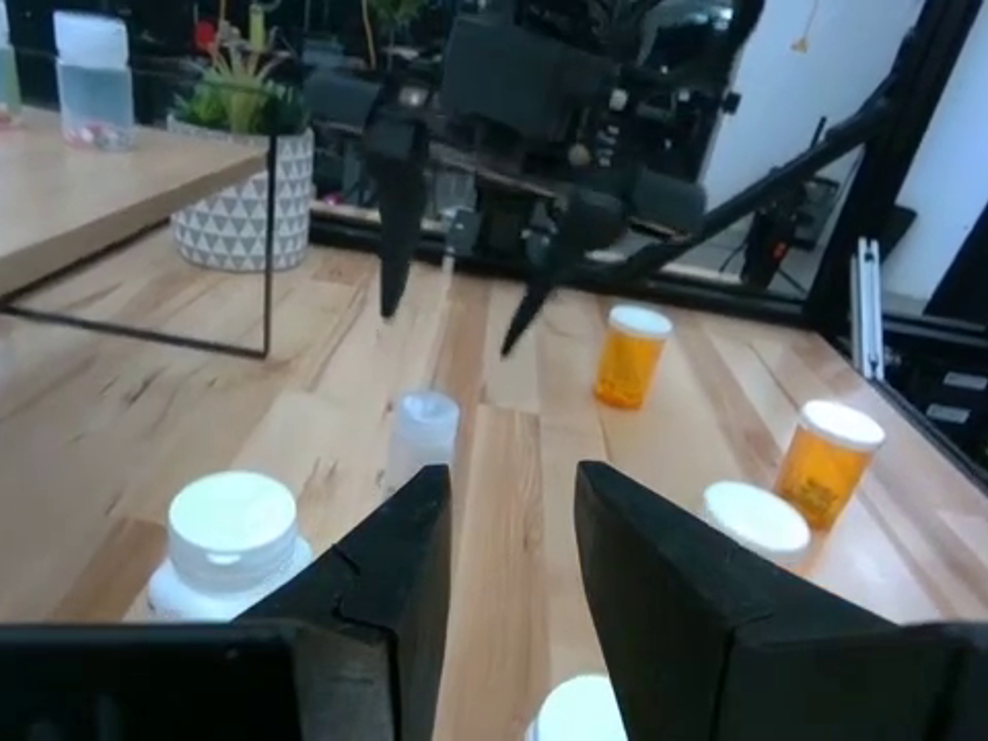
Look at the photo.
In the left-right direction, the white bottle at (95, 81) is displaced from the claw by 19.0 cm to the left.
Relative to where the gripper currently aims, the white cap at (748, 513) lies 11.5 cm to the right and 9.4 cm down.
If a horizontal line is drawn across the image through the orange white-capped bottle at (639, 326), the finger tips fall below it.
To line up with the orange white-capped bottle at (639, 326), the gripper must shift right.
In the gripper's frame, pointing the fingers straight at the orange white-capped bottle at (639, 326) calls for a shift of 12.1 cm to the right and 7.1 cm down.
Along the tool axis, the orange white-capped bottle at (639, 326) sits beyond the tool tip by 35.9 cm.
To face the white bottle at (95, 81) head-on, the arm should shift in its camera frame up.
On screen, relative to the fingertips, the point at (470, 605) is lower.
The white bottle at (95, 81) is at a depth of 33.3 cm.
